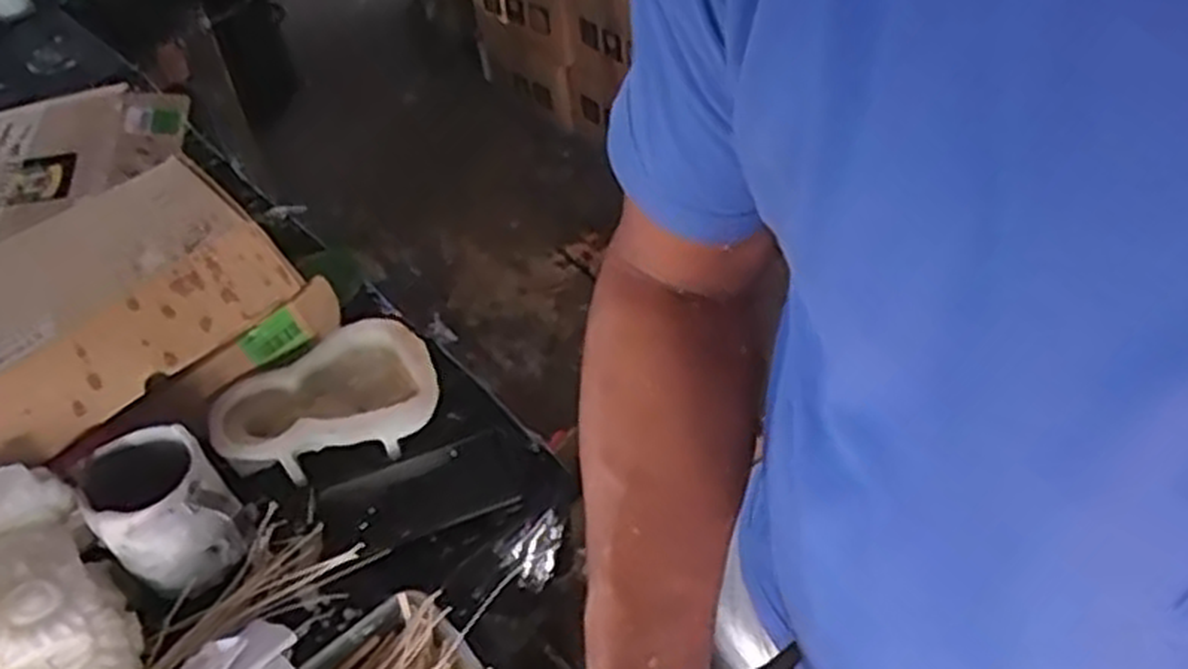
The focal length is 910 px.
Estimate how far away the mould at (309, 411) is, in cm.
76.9
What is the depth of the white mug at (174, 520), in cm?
67.6
